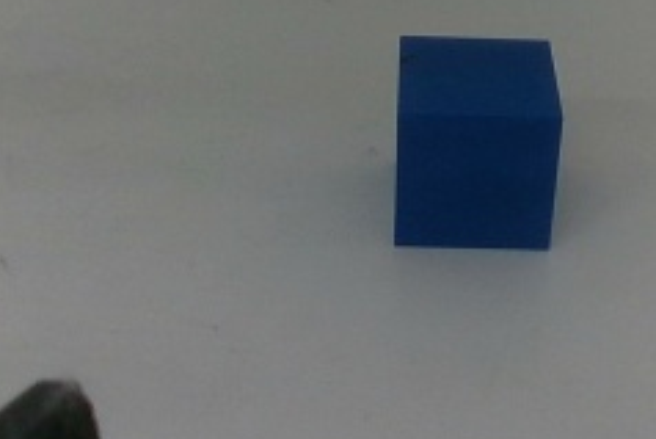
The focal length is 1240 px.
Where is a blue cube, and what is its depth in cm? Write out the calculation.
Position in the image: (478, 144)
Opposite edges: (476, 246), (482, 39)
Apparent span = √((482 − 476)² + (246 − 39)²) = 207 px
True span ≈ 6.8 cm
Distance = focal length × true span ÷ apparent span = 1240 × 6.8 ÷ 207 = 40.7 cm
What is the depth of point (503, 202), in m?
0.39
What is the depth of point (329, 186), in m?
0.43
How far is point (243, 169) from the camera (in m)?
0.44
